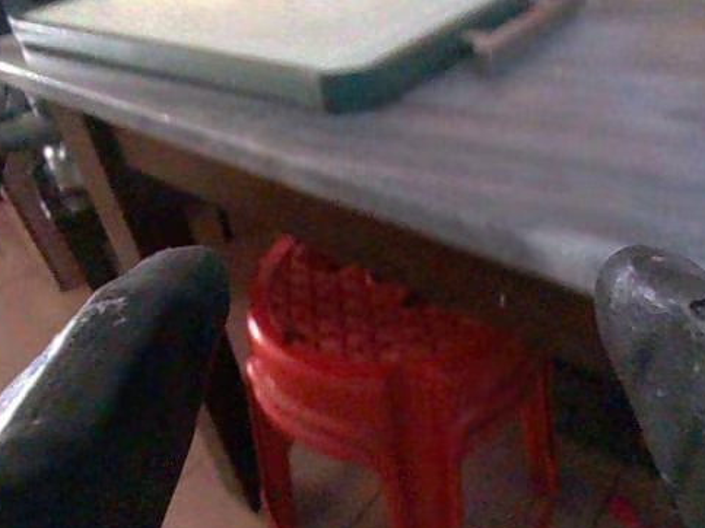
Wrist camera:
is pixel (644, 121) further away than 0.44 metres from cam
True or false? false
